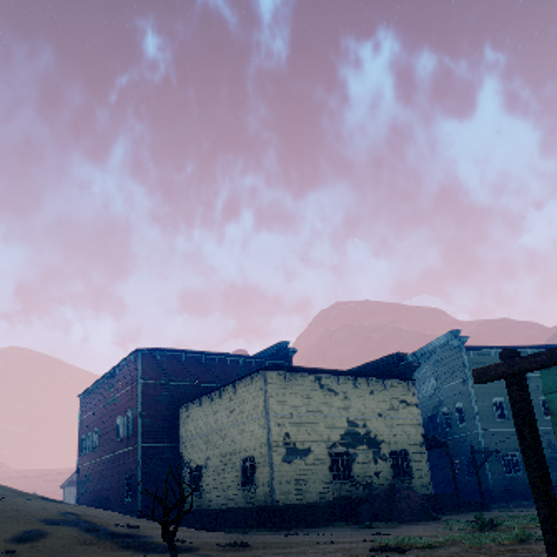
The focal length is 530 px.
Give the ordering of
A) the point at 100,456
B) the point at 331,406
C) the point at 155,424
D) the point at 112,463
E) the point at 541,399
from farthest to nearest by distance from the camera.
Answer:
the point at 541,399 > the point at 100,456 > the point at 112,463 > the point at 155,424 > the point at 331,406

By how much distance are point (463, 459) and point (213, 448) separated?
22072mm

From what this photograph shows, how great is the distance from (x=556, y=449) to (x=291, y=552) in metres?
34.7

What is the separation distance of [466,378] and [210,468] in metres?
22.0

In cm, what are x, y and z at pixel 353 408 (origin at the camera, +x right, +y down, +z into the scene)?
(378, 685, 2703)

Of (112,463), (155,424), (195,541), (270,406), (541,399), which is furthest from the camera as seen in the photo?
(541,399)

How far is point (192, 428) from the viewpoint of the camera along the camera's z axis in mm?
30563

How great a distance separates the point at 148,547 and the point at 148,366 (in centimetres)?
2143

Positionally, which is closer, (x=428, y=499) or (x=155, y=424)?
(x=428, y=499)

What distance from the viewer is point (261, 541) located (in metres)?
14.6

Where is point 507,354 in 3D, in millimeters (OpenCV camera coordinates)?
(1990, 706, 4709)

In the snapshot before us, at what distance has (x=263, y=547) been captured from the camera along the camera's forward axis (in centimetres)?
1310

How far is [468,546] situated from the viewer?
35.5 feet

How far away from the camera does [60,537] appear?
44.6 ft

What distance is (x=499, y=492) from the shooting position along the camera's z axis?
3717 centimetres

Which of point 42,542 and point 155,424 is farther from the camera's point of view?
point 155,424

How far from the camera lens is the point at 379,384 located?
94.0 feet

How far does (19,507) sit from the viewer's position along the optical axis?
16106 millimetres

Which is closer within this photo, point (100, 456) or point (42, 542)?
point (42, 542)

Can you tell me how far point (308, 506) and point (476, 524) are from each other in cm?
986

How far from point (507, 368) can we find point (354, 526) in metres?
19.8

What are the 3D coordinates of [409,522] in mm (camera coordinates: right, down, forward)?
(5421, 10313, 21638)

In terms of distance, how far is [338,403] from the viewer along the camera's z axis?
26.6 m
